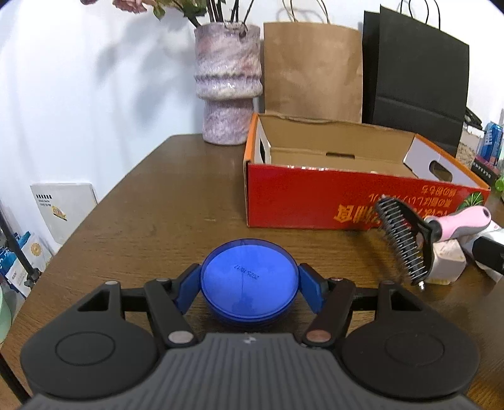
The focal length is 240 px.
> Am I right that the round blue container @ column 249, row 278 is wider than 3 cm?
yes
> Depth comparison between the cardboard box @ column 310, row 174 and the black paper bag @ column 415, row 67: which is farther?
black paper bag
> What's the distance between the round blue container @ column 249, row 278 and the cardboard box @ column 310, row 174? Give it in centimeters. No need to be exact. Digits only.
10
